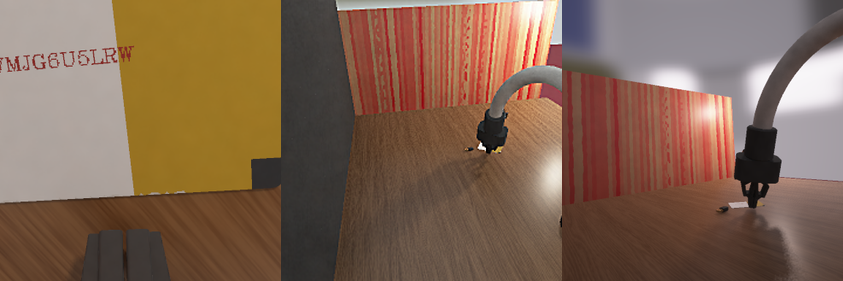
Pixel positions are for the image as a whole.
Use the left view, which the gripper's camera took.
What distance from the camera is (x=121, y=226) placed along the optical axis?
0.132m

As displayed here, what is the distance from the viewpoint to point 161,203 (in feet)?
0.423

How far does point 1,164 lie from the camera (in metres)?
0.128

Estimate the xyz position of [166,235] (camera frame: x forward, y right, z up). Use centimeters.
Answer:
(13.2, 0.6, -2.4)

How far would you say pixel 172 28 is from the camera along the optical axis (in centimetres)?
11.3

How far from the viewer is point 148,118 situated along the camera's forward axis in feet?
0.396

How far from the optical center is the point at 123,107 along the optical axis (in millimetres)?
120

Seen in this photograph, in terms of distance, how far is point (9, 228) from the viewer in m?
0.135

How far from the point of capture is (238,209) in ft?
0.420

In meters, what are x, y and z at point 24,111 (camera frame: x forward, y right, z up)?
(0.122, -0.027, 0.007)
